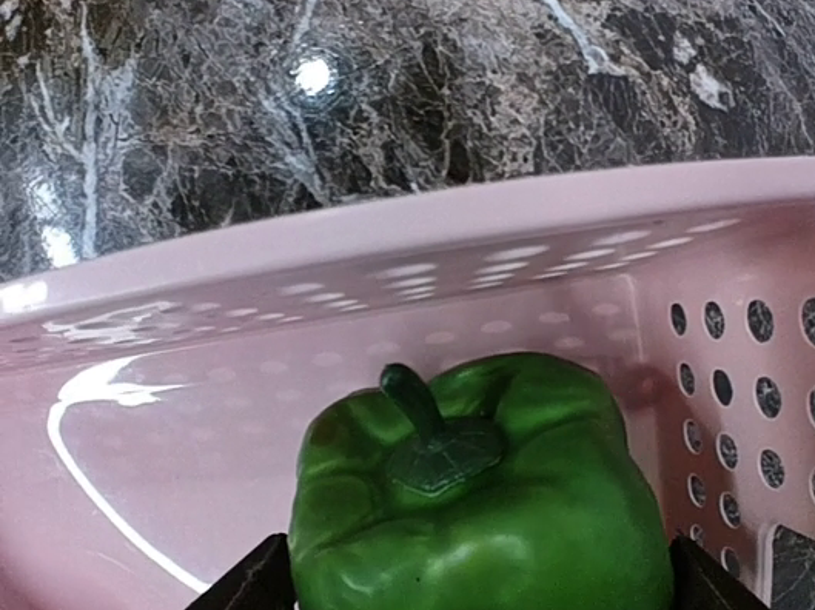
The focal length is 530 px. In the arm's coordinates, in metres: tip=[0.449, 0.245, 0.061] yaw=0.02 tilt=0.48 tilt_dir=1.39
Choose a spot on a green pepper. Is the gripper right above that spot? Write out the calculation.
Green pepper: pixel (478, 530)
Spot straight below the gripper: (480, 569)
Error right in the image ~ -0.003 m
Error up in the image ~ 0.018 m
Image right, in the arm's axes = (cos(yaw), sin(yaw)) = (cos(0.02), sin(0.02)) = (1.000, 0.020)
Image up, in the arm's axes = (-sin(yaw), cos(yaw)) = (-0.020, 1.000)
Move = error right * image right + error up * image up = -0.003 * (1.000, 0.020) + 0.018 * (-0.020, 1.000) = (-0.003, 0.018) m
Goal = tip + move = (0.449, 0.245) + (-0.003, 0.018) = (0.446, 0.263) m
Length of the move = sqrt((-0.003)**2 + 0.018**2) = 0.018 m
Lined up (within 0.02 m)? 0.018 < 0.02, so yes
